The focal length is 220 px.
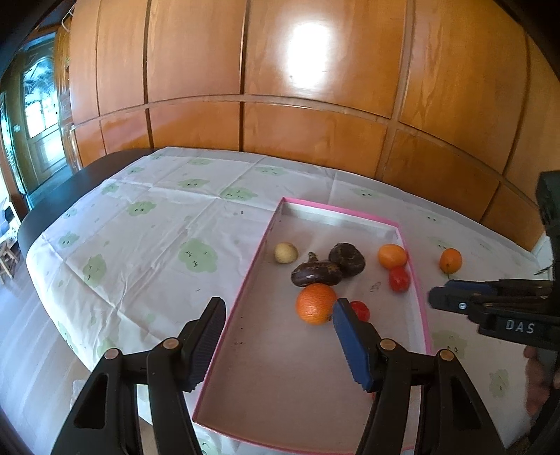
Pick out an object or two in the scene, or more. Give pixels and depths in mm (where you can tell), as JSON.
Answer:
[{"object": "pale round fruit", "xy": [286, 252], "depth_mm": 246}, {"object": "wooden panelled wall", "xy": [280, 88], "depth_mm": 432}, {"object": "white cloth", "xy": [158, 228], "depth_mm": 300}, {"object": "pink-rimmed tray", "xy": [414, 286], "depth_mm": 214}, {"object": "doorway", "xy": [39, 123]}]

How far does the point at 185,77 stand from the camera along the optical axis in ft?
1.48

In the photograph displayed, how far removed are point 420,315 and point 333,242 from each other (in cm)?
15.6

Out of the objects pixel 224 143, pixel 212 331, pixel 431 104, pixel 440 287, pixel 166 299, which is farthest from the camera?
pixel 224 143

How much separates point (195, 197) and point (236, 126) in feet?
0.98

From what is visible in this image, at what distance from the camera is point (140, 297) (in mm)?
207

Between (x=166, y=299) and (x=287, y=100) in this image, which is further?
(x=287, y=100)

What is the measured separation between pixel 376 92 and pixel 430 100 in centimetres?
14.0

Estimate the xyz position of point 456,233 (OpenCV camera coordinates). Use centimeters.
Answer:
(40.9, -2.2, 36.8)

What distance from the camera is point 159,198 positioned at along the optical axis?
365 millimetres

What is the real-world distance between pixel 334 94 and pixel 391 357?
53.2 centimetres

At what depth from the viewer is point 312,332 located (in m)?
0.20

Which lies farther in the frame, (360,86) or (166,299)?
(360,86)

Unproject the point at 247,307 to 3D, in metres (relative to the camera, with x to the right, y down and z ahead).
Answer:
(-0.031, 0.065, 0.211)

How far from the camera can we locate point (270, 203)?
1.181ft

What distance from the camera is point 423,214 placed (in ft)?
1.33

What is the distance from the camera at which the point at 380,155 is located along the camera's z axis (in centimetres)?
47.0

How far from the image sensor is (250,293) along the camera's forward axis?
22.3 centimetres
